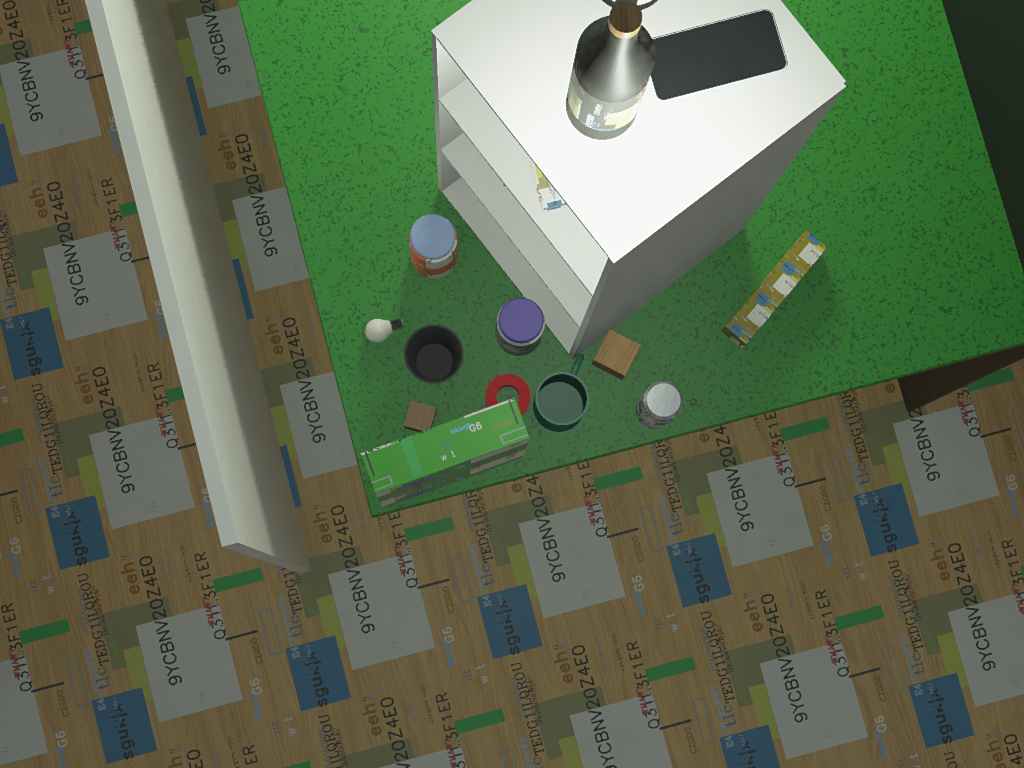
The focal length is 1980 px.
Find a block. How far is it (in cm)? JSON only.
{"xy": [419, 417], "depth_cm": 274.6}
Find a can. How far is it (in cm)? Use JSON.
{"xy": [659, 404], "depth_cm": 265.8}
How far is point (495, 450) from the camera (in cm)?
249.0
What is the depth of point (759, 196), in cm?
253.9
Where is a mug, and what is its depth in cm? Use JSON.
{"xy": [561, 399], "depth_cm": 278.6}
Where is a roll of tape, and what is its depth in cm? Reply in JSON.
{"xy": [512, 383], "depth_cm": 277.2}
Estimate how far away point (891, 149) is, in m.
2.85
